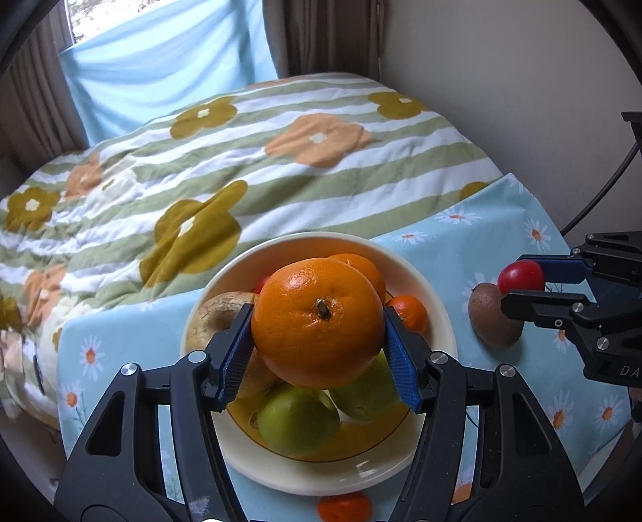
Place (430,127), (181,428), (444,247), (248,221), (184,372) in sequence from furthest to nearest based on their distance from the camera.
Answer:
(430,127) → (248,221) → (444,247) → (184,372) → (181,428)

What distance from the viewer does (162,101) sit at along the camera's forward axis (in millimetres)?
938

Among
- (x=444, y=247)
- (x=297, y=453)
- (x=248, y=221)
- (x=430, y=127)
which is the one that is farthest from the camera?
(x=430, y=127)

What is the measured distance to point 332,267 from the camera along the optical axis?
0.338ft

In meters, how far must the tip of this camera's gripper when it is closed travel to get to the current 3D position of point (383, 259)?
0.08

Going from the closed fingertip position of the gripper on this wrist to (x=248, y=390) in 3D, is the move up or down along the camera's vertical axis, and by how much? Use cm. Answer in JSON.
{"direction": "down", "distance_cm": 4.9}

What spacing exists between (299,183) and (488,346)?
46.6 centimetres

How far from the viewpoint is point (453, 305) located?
19.9 centimetres

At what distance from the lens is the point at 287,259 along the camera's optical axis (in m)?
0.20

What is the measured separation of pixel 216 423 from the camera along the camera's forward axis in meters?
0.13

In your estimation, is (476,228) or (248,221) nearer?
(476,228)

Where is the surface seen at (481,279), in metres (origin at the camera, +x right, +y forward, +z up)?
(0.165, 0.212, -0.035)

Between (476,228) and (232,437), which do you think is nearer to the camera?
(232,437)

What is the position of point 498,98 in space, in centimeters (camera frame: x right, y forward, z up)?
(60.2, 55.3, 49.3)

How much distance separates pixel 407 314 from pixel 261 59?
4.585ft

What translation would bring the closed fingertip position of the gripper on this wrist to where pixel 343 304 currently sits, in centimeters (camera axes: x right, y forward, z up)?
(0.9, -4.2, 1.3)

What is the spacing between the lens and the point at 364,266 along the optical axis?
17.2 centimetres

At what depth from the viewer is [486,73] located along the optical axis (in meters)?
0.54

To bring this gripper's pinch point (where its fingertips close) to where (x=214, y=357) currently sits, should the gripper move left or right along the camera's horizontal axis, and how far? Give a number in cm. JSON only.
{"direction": "left", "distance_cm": 3.6}

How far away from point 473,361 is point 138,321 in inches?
12.67

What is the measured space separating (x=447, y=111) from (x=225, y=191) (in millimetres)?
900

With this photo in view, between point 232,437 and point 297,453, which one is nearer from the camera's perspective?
point 297,453

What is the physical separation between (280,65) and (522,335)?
4.486 feet

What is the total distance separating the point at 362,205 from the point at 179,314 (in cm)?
41.4

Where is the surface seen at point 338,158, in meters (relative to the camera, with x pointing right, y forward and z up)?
(0.045, 0.583, 0.214)

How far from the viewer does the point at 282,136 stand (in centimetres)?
65.4

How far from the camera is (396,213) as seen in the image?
0.49 metres
